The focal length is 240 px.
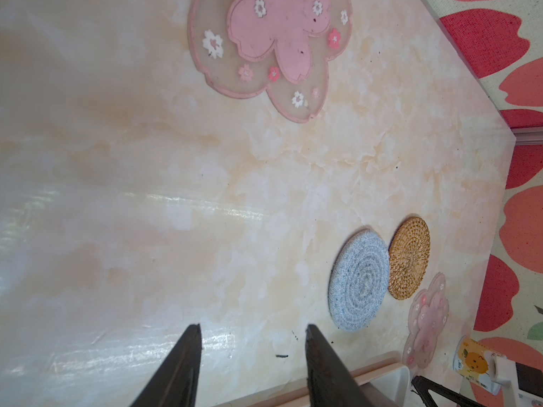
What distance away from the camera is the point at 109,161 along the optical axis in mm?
121

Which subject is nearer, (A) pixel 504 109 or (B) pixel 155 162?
(B) pixel 155 162

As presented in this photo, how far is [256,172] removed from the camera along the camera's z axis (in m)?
0.178

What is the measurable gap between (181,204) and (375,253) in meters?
0.228

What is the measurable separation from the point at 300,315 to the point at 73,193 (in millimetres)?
203

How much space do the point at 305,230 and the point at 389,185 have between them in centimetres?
13.8

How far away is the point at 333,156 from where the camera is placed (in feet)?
0.744

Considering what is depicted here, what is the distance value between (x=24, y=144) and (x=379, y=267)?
323 millimetres

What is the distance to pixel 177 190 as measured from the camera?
0.144 m

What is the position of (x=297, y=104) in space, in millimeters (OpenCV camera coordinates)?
(20, -74, 190)

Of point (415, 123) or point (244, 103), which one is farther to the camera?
point (415, 123)

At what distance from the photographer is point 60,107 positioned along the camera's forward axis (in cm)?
10.6

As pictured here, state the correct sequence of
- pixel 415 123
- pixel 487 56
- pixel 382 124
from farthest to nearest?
1. pixel 487 56
2. pixel 415 123
3. pixel 382 124

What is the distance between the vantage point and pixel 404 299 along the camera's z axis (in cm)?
36.1

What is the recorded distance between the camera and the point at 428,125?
330mm

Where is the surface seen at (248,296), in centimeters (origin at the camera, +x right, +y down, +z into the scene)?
(-1.9, 6.9, 18.8)

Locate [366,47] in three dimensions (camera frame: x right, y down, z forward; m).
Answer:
(0.090, -0.141, 0.234)

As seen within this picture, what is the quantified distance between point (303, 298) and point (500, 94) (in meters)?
0.579

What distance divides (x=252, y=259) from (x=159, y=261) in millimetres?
69

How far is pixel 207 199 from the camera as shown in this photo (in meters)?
0.157

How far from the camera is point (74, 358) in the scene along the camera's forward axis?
0.123m

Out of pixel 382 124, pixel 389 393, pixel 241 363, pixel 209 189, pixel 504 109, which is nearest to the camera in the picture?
pixel 209 189

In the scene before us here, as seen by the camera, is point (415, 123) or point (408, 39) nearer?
point (408, 39)
